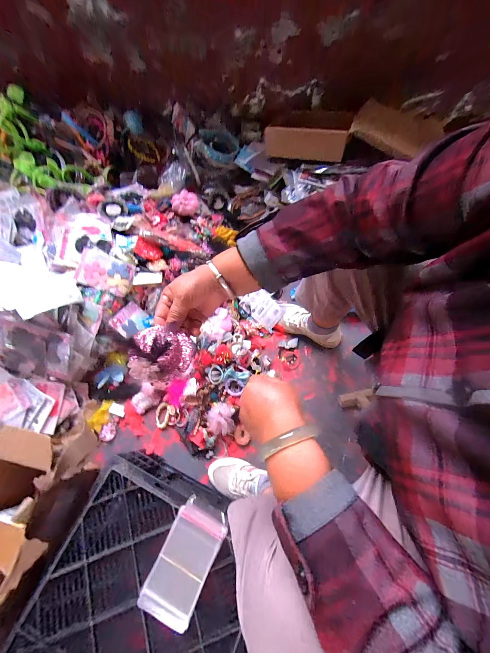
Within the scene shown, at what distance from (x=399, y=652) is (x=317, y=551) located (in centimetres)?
7.0

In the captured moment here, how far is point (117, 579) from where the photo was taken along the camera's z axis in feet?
1.558

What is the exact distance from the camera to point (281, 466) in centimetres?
25.3

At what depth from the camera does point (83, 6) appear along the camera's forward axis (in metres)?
0.901

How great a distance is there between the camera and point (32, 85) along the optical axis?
115.4cm

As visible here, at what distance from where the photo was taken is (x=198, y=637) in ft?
1.414

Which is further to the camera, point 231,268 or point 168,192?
point 168,192

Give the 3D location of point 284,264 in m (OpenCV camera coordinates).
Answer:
(0.053, -0.083, 0.329)

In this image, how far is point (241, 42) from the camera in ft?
2.987

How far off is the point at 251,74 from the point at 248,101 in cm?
8.6

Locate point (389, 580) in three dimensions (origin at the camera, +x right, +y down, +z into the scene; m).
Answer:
(0.115, 0.202, 0.196)

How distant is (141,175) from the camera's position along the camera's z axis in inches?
43.01

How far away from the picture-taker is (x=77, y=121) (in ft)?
2.971

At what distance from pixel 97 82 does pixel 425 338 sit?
5.743 feet

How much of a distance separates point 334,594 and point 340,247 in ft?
1.101

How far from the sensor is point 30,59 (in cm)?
107.2

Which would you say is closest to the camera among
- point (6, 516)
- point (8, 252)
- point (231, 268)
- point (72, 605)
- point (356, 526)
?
point (356, 526)

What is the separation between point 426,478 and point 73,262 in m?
0.856

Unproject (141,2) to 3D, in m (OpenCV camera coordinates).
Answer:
(-0.384, -1.200, 0.914)

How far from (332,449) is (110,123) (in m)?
1.370

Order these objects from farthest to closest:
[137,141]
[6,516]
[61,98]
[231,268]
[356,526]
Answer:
[61,98], [137,141], [6,516], [231,268], [356,526]

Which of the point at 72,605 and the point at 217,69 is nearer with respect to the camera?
the point at 72,605

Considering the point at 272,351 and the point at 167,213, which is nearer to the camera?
the point at 272,351
